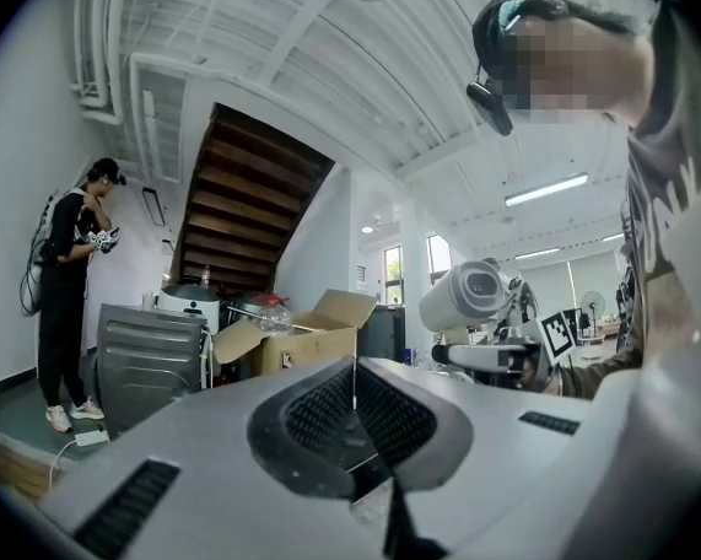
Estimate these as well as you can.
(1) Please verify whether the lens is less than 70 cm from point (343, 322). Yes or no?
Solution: No
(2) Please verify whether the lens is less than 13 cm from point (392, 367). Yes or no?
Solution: Yes
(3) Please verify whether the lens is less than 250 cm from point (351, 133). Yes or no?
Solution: Yes
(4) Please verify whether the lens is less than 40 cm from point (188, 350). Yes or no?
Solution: No
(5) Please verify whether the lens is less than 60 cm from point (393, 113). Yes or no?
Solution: No
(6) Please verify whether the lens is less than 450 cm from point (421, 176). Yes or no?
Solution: Yes
